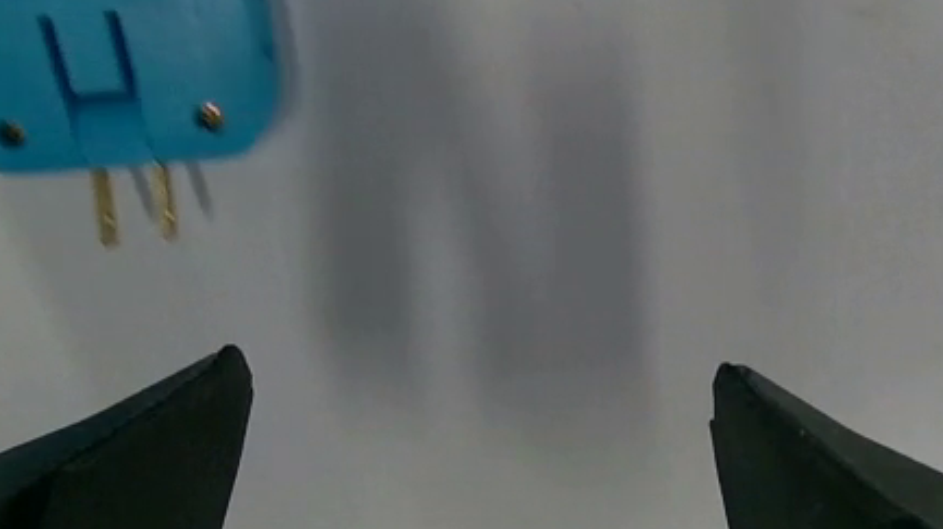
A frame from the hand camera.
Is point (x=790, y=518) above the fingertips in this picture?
No.
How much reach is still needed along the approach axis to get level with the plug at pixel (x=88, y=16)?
Something like 5.6 centimeters.
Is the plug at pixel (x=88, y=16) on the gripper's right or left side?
Left, no doubt.
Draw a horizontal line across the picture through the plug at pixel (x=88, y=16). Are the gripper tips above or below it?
The gripper tips appear below the plug at pixel (x=88, y=16) in the picture.
